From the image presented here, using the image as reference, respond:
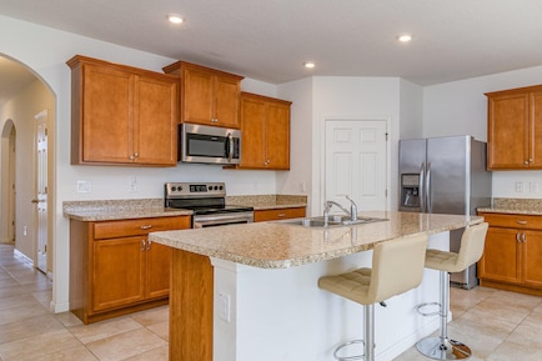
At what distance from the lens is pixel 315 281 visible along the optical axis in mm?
2062

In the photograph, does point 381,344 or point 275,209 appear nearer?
point 381,344

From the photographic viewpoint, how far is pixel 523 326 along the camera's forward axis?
9.89 feet

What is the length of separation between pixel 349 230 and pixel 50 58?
3245 millimetres

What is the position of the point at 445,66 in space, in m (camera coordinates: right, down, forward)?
(2.08, -1.35, 4.40)

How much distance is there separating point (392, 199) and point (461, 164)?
3.40 feet

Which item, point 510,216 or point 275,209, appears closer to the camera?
point 510,216

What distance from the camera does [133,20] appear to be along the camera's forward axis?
3477mm

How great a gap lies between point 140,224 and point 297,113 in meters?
2.65

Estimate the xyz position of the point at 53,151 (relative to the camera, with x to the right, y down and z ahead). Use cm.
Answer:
(-210, -28, 402)

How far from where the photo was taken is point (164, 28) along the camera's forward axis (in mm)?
3615

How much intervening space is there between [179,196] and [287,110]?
6.37 feet

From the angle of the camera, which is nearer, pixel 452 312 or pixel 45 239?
pixel 452 312

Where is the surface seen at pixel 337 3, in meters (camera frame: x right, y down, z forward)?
(0.52, -1.36, 2.95)

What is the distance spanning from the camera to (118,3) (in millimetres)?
3153

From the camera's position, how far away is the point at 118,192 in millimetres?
4168

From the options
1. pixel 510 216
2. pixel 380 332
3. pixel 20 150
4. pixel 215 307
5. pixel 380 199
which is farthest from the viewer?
pixel 20 150

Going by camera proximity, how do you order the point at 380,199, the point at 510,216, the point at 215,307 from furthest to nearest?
the point at 380,199 → the point at 510,216 → the point at 215,307

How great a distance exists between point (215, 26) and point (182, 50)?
0.79 metres

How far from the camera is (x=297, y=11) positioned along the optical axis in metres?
3.14

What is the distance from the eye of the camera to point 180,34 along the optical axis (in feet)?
12.3

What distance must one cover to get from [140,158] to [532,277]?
4.26 m

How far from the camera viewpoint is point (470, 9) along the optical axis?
9.61 ft
